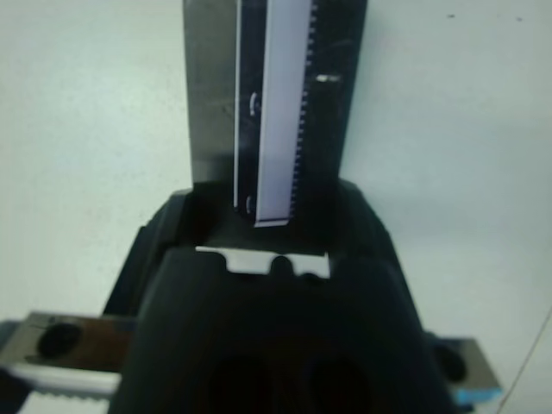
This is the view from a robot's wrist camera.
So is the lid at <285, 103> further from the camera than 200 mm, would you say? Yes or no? no
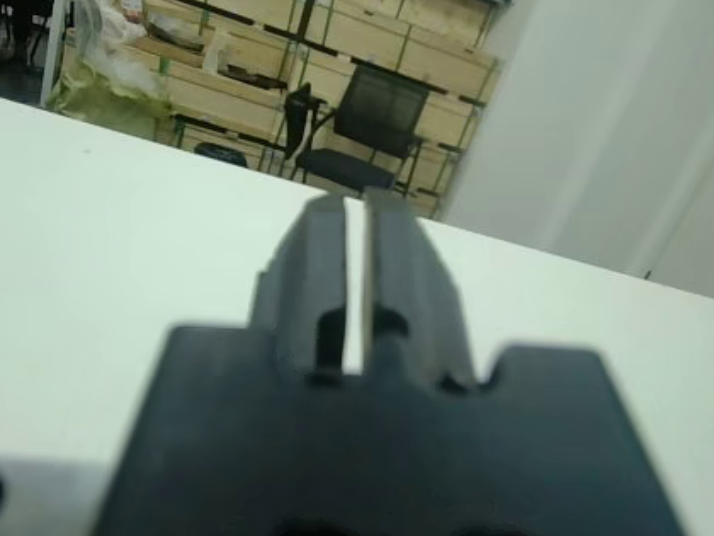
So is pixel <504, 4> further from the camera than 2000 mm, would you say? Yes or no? yes
